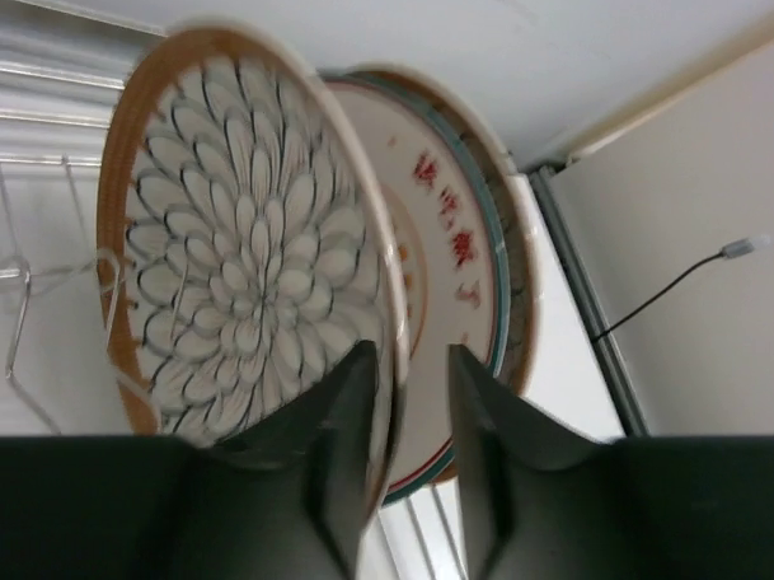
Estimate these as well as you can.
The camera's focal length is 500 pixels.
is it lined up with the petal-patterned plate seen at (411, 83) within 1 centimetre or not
Nope
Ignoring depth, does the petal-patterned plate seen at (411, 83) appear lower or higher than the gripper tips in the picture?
Higher
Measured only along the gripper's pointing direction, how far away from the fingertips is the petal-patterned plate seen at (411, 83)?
Approx. 11 centimetres
